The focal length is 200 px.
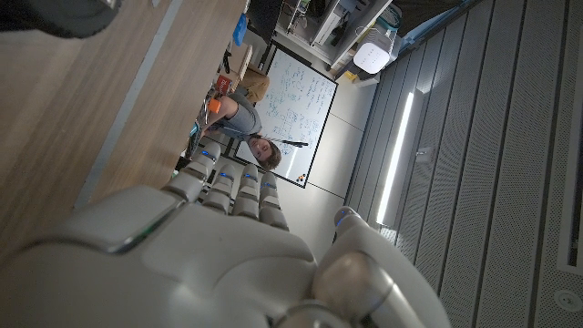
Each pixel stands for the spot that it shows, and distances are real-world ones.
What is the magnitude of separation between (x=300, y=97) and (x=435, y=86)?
4.105 ft

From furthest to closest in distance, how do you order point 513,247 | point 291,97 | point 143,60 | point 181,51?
point 291,97 → point 513,247 → point 181,51 → point 143,60

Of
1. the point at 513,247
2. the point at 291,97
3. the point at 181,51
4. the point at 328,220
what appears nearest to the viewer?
the point at 181,51

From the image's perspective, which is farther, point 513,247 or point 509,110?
point 509,110

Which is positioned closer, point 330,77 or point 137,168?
point 137,168

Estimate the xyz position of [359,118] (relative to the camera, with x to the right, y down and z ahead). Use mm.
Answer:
(937, -603, 2633)

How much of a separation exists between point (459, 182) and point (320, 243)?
1.476 m

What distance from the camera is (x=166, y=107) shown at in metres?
0.280

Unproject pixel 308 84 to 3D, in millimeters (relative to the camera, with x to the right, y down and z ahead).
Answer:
(225, -849, 2189)

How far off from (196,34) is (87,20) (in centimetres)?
23.4

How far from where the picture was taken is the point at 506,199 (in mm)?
1117

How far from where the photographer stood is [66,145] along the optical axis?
0.473 ft

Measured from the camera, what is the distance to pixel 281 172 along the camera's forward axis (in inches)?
80.85

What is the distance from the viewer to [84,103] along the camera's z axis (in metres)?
0.146

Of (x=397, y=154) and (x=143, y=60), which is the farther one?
(x=397, y=154)

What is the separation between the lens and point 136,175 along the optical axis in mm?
267

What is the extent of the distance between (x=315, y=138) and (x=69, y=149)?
2105mm

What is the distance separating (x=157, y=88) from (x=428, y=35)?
2.724 metres

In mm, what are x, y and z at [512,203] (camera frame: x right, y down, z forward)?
(1215, 173, 1092)

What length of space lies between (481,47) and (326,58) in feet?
4.398

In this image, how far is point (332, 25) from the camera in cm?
205.5

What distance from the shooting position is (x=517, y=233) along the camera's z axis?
3.396ft

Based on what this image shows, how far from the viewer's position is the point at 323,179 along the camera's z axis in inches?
96.27
